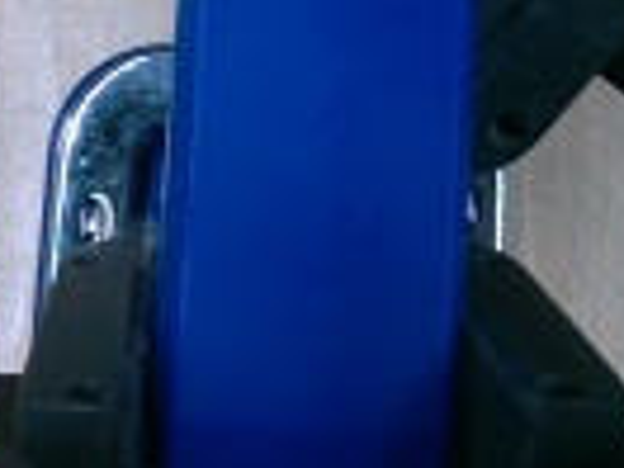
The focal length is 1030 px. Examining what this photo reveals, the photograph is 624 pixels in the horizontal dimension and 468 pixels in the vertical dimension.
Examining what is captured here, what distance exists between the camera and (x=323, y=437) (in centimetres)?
7.1

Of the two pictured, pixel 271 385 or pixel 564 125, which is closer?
pixel 271 385

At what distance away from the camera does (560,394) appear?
0.068m

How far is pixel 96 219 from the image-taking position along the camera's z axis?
107 mm

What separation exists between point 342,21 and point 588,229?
76 mm

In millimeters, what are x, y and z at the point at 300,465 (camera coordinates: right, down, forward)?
(-1, 16, 70)

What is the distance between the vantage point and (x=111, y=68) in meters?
0.107

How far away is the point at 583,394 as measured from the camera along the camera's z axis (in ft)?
0.222

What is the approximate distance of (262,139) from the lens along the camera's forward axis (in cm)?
7.3

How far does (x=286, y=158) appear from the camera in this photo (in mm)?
73

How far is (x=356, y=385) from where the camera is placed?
7.2 centimetres

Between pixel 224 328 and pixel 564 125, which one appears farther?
pixel 564 125

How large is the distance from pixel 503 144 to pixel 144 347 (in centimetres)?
4.1

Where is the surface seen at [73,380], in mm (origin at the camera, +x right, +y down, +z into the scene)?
(-16, 10, 67)

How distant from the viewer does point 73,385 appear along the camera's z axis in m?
0.067

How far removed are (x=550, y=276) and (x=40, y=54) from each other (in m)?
0.074

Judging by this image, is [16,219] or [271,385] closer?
[271,385]

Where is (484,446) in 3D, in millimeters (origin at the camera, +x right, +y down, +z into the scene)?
(11, 15, 72)

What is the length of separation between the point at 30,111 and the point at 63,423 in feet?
0.262
